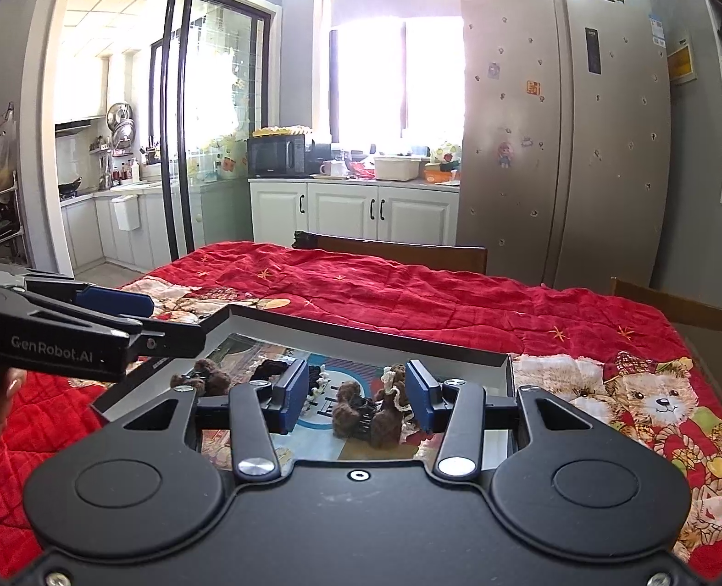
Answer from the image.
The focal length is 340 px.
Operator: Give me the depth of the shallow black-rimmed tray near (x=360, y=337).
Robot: Estimated at 34.5 cm.
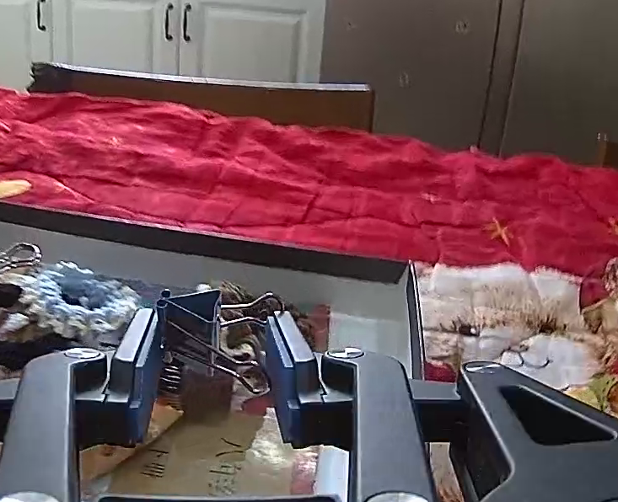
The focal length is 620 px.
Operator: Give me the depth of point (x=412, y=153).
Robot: Estimated at 58.5 cm.
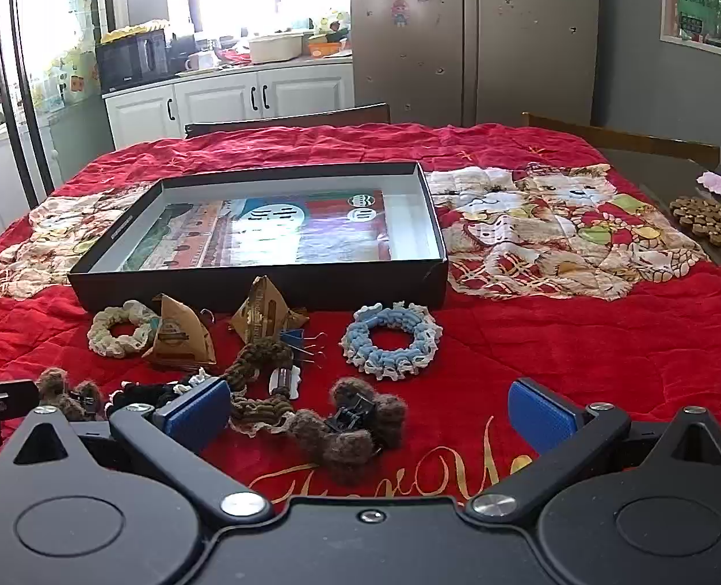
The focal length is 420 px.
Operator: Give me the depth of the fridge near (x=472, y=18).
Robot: Estimated at 122.1 cm.
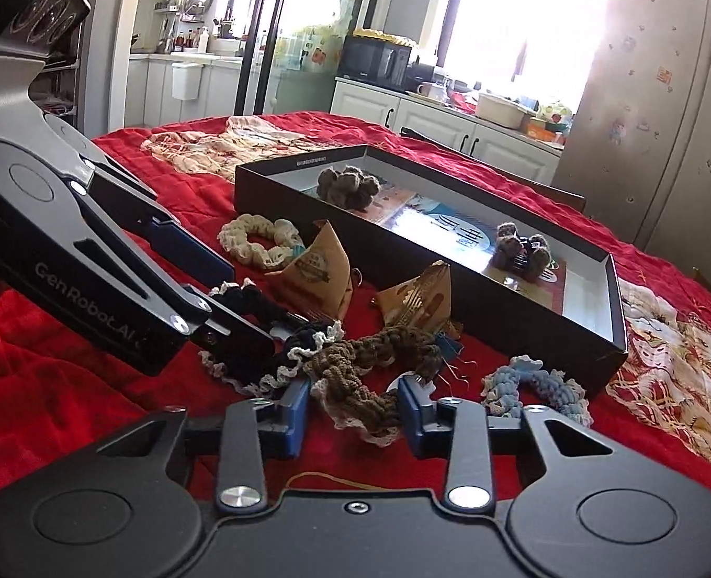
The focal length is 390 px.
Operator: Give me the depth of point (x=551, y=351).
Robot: Estimated at 21.4 cm.
